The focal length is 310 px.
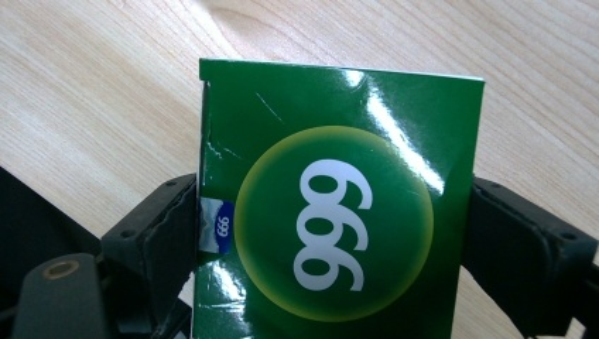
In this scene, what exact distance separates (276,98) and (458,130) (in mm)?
49

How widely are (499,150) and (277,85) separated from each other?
0.134m

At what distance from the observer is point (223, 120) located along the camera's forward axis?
3.19 inches

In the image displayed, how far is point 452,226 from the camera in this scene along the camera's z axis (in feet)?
0.275

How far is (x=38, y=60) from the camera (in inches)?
6.26

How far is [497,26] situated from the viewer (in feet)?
0.496

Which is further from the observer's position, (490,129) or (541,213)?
(490,129)

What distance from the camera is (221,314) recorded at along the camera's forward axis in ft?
0.286

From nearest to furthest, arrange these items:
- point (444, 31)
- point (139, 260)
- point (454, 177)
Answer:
point (139, 260), point (454, 177), point (444, 31)

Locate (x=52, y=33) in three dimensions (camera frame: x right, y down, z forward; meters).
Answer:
(-0.127, -0.070, 0.157)

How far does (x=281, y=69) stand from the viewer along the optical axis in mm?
79

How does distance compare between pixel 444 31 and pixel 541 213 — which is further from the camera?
pixel 444 31

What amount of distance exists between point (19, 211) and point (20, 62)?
0.110m

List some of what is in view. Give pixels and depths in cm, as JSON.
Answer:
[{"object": "green box", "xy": [339, 205], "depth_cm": 8.3}, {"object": "wooden worktop", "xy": [106, 91], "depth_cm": 16.0}]

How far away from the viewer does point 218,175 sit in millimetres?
83

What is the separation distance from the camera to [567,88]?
153mm

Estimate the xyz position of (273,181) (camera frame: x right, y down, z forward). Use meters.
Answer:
(-0.007, 0.003, 0.082)

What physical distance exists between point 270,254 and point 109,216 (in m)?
0.126
